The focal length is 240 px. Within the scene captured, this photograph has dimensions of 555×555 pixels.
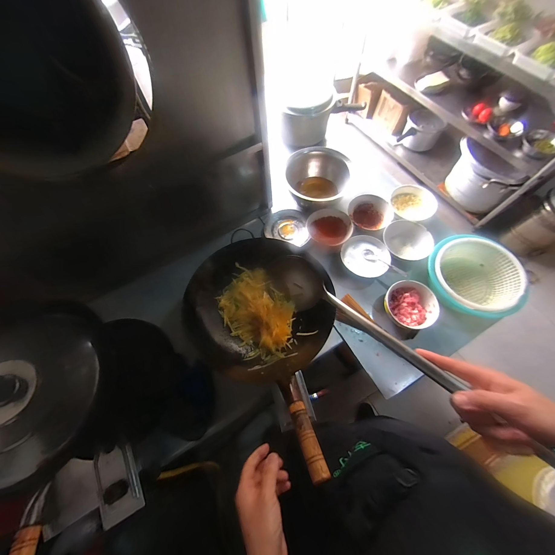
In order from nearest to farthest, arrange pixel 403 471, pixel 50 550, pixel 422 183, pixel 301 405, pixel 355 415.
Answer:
pixel 403 471, pixel 301 405, pixel 50 550, pixel 355 415, pixel 422 183

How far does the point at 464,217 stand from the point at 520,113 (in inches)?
24.65

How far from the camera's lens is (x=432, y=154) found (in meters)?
1.591

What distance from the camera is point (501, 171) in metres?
1.254

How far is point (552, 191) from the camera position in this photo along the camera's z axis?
4.649ft

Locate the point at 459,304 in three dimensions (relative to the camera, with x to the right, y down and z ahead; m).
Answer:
(0.527, 0.079, 0.695)

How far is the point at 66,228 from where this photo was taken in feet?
2.044

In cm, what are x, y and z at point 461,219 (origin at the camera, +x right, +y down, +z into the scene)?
(126.8, -40.2, 166.2)

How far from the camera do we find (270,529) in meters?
0.327

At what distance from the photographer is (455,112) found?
53.41 inches

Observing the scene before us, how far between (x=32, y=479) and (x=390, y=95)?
2353 millimetres

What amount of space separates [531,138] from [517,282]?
1.007m

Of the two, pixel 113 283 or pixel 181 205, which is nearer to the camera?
pixel 113 283

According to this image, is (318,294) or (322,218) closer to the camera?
(318,294)

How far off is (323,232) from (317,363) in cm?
74.1

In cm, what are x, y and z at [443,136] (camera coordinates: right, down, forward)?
(102.2, -86.5, 147.9)

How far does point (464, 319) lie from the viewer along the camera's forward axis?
701 mm

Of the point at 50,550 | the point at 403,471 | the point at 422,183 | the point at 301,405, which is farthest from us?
the point at 422,183

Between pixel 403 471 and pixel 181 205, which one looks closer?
pixel 403 471

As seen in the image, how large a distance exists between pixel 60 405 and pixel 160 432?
244mm

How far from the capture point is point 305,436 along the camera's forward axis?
40.4 cm

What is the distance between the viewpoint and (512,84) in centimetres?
111.3

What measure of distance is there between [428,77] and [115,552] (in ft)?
7.803
